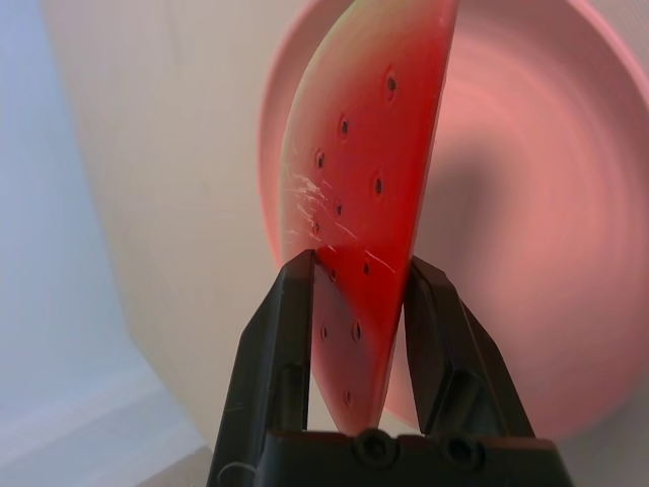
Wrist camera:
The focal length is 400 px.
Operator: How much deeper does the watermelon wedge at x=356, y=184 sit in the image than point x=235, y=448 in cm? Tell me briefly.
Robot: Depth difference is 3.8 cm.
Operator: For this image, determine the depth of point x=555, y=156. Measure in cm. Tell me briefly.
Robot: The depth is 13.3 cm.
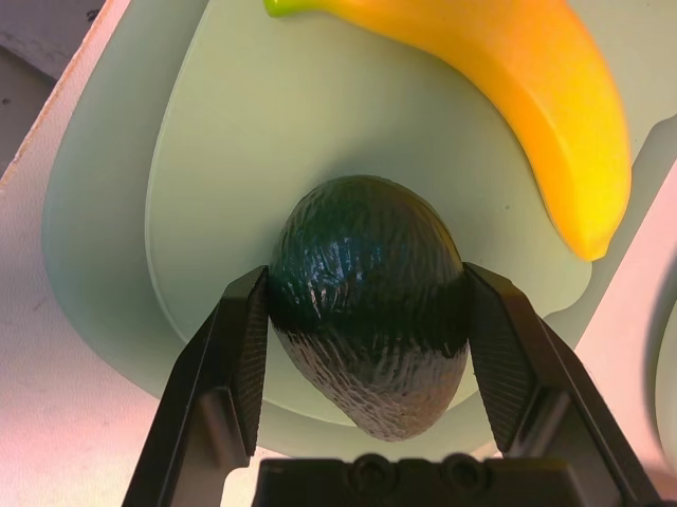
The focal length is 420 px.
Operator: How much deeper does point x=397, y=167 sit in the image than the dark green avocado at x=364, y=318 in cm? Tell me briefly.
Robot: Depth difference is 5.0 cm.
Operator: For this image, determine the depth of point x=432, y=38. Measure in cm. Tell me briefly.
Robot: The depth is 14.2 cm.
